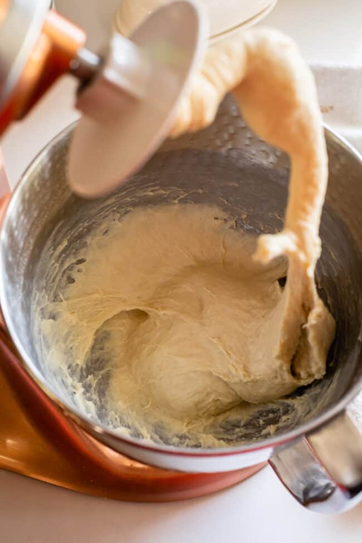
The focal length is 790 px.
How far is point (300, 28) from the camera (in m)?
0.56
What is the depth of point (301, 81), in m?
0.33
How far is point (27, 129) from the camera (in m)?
0.52
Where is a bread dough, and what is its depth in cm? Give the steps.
Pixel: (205, 272)
Opposite edges: (132, 427), (302, 63)
Span in the image = sqrt((302 - 132)**2 + (427 - 63)**2) = 402 px
True span ~ 23.0 cm
Distance from the camera = focal length * true span / span in the image = 790 * 23.0 / 402 = 45.2 cm
